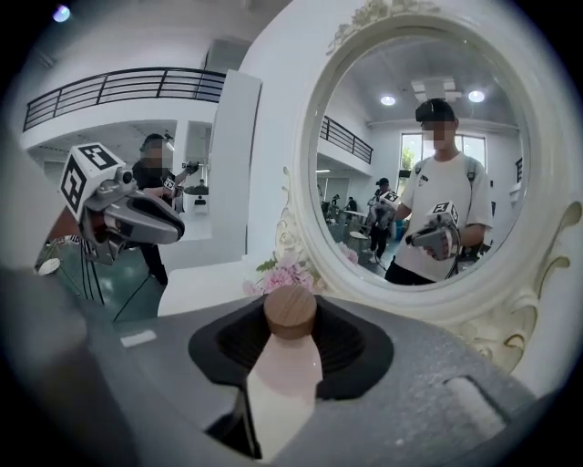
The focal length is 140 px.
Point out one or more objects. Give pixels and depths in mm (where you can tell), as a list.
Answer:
- small container (284, 365)
- round wooden cap (290, 313): 81 mm

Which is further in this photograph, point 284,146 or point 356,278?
point 284,146

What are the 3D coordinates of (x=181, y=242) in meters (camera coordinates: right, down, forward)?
(-0.706, 0.074, 0.751)

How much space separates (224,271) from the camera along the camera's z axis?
1.766ft

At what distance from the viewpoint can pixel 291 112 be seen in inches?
15.22

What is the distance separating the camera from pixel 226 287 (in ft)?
1.468

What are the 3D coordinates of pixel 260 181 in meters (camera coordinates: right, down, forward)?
(-0.166, -0.258, 0.699)

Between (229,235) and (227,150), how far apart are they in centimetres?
56.0

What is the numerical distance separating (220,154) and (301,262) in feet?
2.690

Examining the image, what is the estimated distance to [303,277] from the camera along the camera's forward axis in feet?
0.969

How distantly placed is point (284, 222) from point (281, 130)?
35.8 cm

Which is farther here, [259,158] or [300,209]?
[259,158]

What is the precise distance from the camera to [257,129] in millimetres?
729

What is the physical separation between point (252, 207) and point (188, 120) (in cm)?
273.8

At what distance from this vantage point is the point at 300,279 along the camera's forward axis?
0.959ft

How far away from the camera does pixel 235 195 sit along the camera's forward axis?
85.9 cm

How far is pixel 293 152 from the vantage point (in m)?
0.366

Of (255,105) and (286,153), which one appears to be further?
(255,105)
